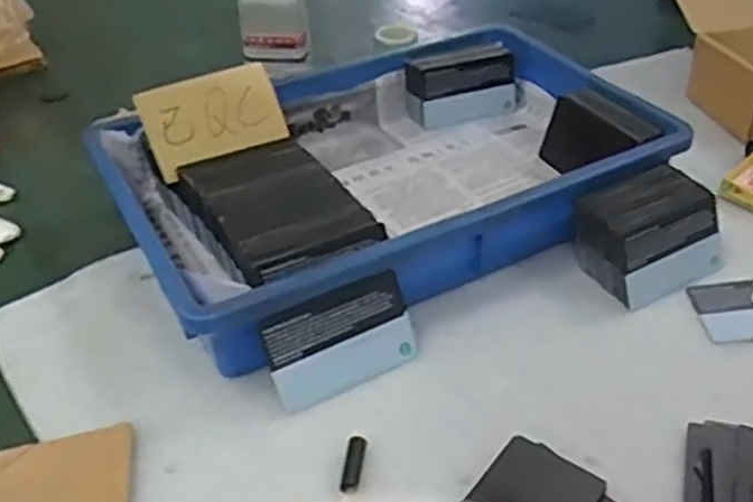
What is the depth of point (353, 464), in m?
0.413
